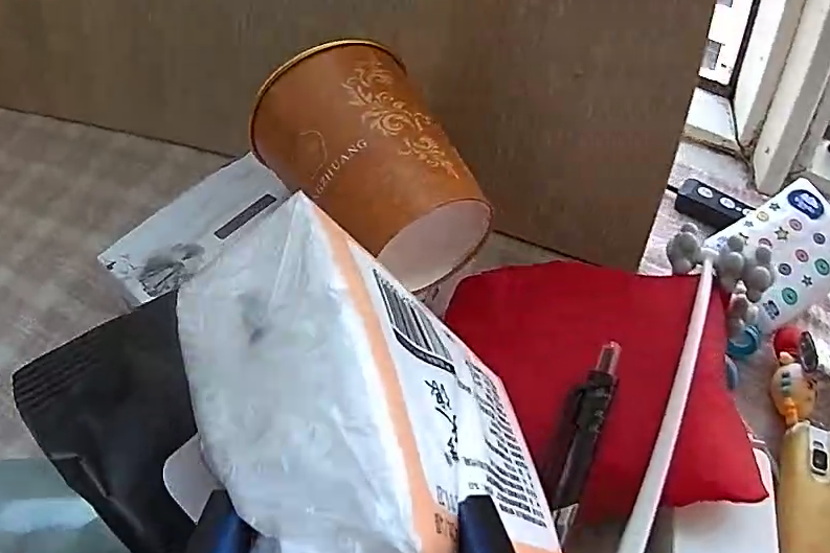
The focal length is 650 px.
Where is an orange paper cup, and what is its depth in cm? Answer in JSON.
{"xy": [339, 118], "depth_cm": 20.7}
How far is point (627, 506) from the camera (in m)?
0.180
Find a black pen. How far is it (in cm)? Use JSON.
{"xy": [589, 401], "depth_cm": 18.7}
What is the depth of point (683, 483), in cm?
17.6
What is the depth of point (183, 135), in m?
0.347
